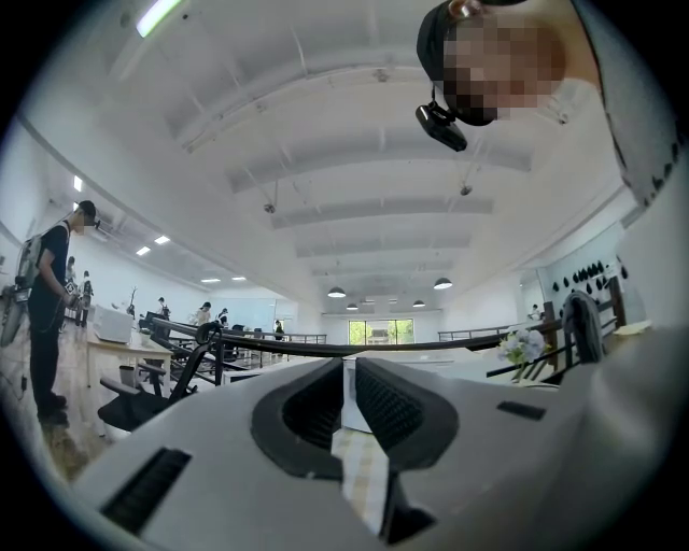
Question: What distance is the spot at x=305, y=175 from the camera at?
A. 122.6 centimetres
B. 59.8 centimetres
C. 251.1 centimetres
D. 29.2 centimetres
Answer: C

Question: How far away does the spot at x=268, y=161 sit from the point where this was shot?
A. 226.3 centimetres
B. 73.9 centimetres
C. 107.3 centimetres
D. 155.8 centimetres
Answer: A

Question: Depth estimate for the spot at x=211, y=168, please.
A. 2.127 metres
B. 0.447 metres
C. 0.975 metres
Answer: A

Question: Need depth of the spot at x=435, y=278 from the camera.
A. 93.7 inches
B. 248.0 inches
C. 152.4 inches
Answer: B

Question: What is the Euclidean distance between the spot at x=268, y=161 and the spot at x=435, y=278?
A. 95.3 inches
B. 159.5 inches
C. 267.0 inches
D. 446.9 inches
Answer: C

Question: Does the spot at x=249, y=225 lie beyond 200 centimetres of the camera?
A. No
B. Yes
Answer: B

